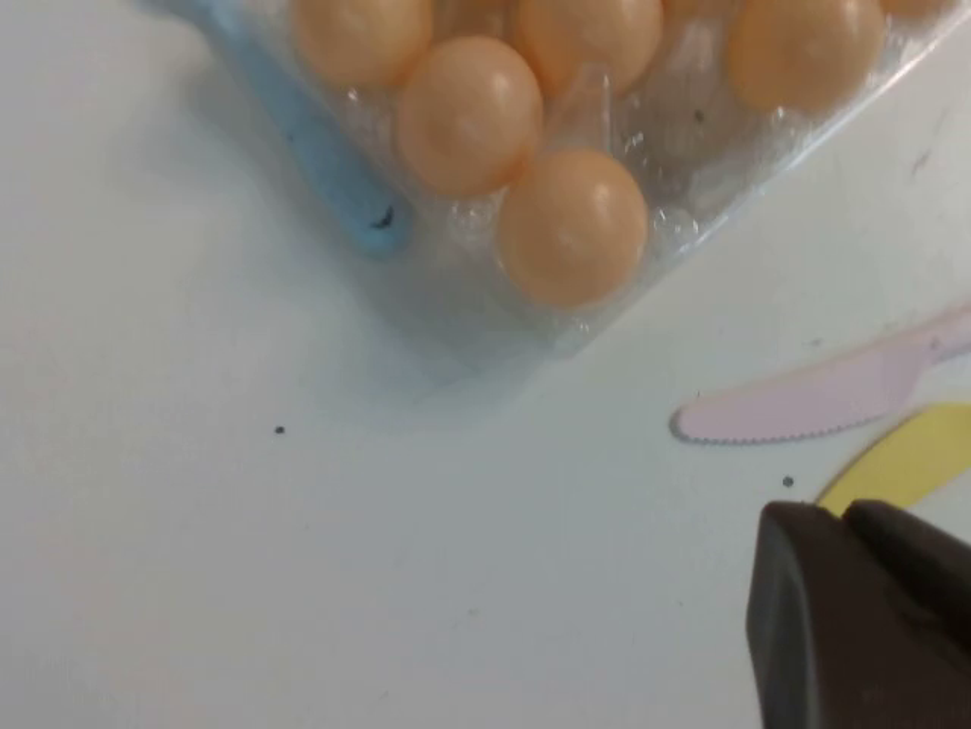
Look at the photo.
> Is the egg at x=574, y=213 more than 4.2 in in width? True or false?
false
